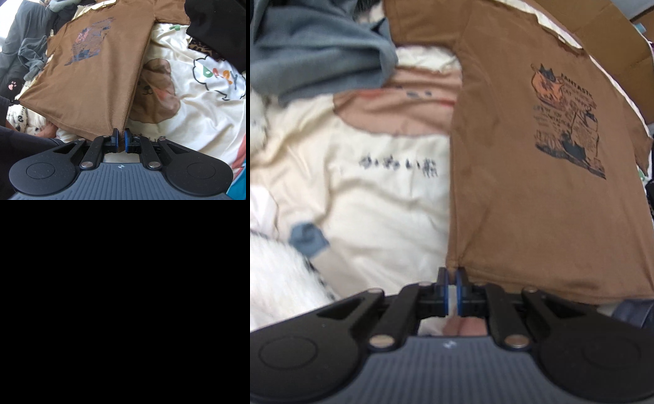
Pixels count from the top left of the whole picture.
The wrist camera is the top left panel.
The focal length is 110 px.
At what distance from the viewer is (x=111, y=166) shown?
5.6 cm

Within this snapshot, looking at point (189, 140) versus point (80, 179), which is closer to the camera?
point (80, 179)

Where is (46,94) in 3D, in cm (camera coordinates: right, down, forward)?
(-27.8, -3.7, 35.1)

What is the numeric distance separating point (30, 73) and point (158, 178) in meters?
0.832

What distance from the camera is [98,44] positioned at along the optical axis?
0.381 metres

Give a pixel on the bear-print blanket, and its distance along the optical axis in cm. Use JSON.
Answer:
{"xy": [191, 107], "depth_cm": 22.5}

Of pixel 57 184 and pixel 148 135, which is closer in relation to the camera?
pixel 57 184

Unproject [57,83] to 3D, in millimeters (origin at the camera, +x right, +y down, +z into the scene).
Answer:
(-238, -78, 371)

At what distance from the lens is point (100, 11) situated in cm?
47.5

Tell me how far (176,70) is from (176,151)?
0.794 feet

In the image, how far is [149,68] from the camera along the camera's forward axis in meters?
0.293

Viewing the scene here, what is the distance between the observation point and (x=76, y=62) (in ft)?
1.307

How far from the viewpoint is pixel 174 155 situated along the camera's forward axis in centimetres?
6.3

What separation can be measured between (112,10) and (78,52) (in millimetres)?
293

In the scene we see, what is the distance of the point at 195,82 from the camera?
235 millimetres

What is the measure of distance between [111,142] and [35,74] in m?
0.759

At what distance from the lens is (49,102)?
1.079ft

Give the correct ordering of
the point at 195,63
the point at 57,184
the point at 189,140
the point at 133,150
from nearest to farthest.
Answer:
the point at 57,184, the point at 133,150, the point at 189,140, the point at 195,63
